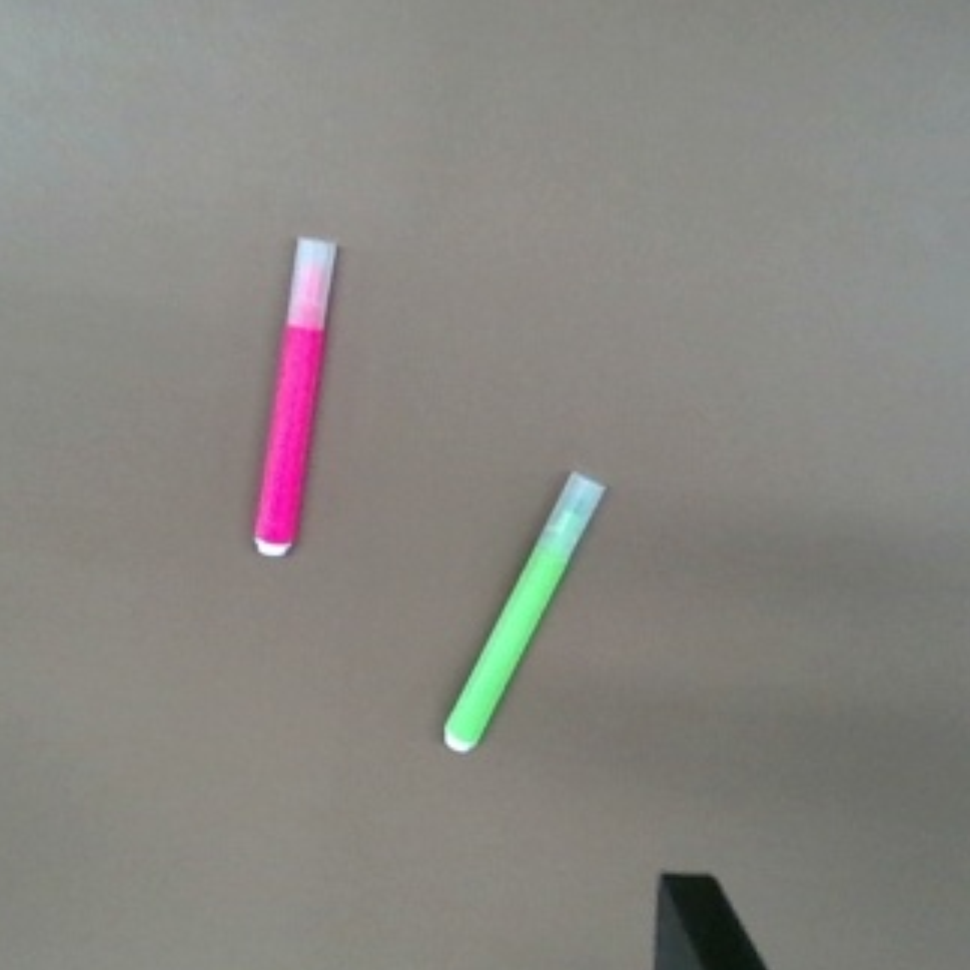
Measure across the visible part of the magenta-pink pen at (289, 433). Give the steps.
Physical size: about 13.2 cm
Edge pixels: (272, 555), (318, 240)
Size in pixels = sqrt((318 - 272)^2 + (555 - 240)^2) = 318 px
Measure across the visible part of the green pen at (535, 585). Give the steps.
Physical size: about 13.3 cm
Edge pixels: (453, 750), (589, 478)
Size in pixels = sqrt((589 - 453)^2 + (750 - 478)^2) = 304 px
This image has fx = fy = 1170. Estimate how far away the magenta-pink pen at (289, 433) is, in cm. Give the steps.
Depth = focal length * physical size / size in pixels = 1170 * 13.2 / 318 = 48.6 cm
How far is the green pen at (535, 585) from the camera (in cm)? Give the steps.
Depth = focal length * physical size / size in pixels = 1170 * 13.3 / 304 = 51.2 cm
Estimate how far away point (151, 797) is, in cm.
52.4
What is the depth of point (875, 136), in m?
0.460
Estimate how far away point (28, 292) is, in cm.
48.1
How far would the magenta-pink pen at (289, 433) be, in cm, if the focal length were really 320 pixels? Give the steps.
Depth = focal length * physical size / size in pixels = 320 * 13.2 / 318 = 13.3 cm
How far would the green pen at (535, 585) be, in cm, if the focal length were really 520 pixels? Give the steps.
Depth = focal length * physical size / size in pixels = 520 * 13.3 / 304 = 22.8 cm
